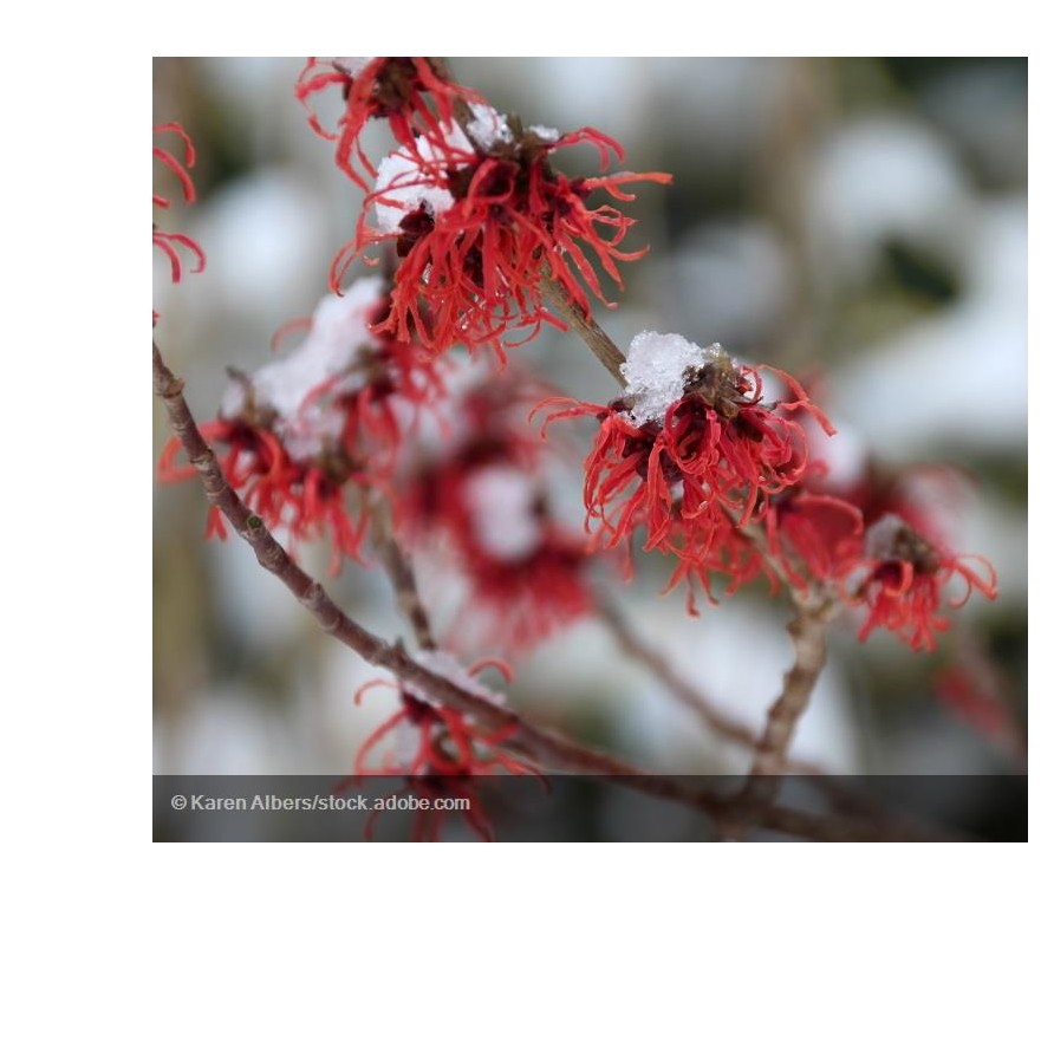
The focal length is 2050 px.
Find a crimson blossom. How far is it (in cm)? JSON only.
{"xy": [490, 228], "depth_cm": 20.7}
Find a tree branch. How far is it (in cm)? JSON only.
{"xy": [436, 683], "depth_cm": 23.0}
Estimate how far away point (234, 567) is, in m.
0.279
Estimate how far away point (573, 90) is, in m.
0.265
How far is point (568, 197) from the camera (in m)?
0.208
